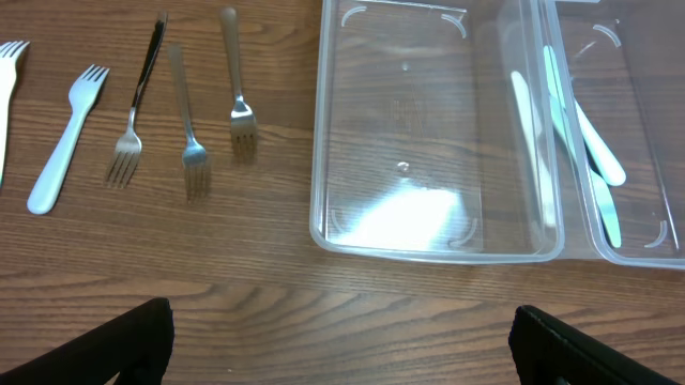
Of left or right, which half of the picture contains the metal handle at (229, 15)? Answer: Left.
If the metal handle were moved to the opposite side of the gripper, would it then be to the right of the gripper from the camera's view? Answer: Yes.
